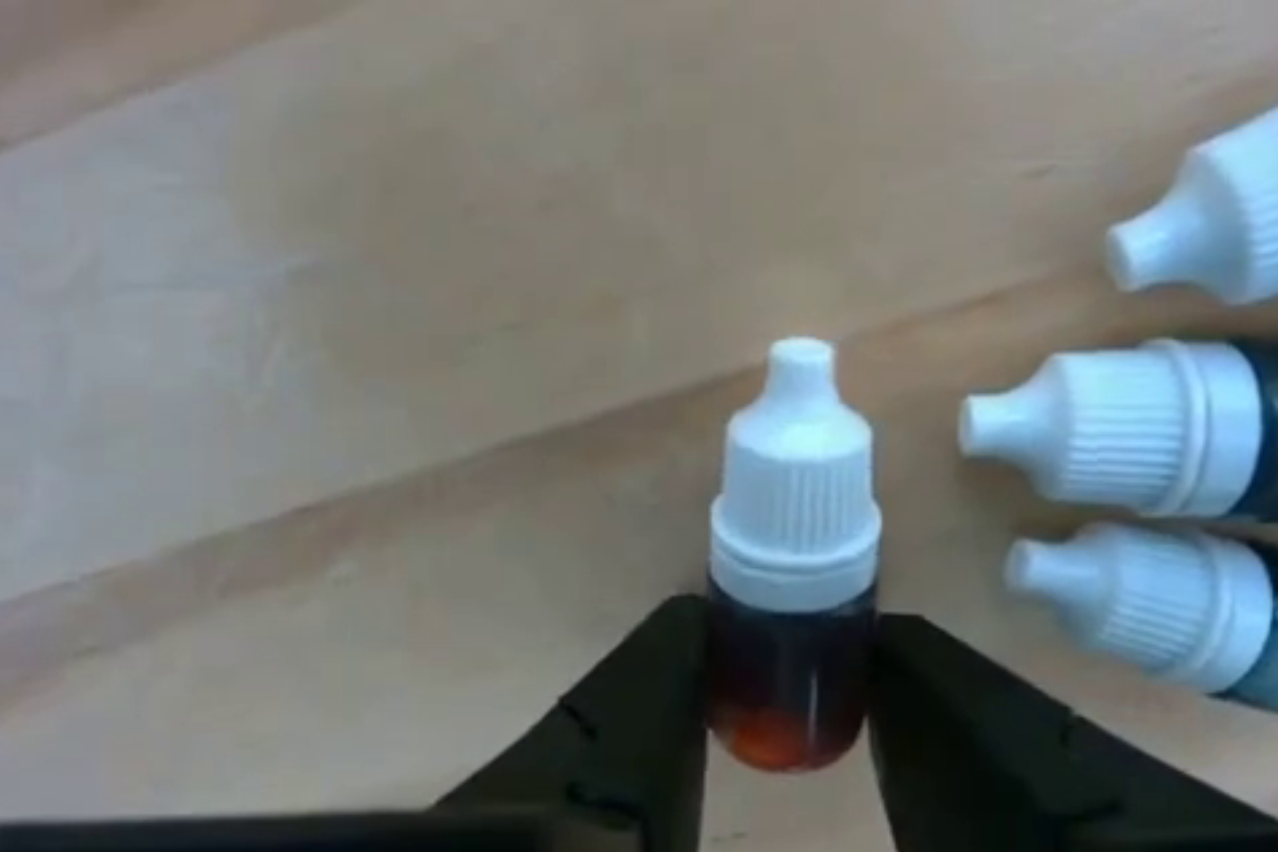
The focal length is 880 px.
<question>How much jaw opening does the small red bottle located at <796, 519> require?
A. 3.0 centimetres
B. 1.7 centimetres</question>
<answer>B.</answer>
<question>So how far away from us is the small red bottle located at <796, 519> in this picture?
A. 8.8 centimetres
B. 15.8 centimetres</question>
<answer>A.</answer>
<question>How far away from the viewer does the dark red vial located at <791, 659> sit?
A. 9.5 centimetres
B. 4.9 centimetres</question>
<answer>A.</answer>
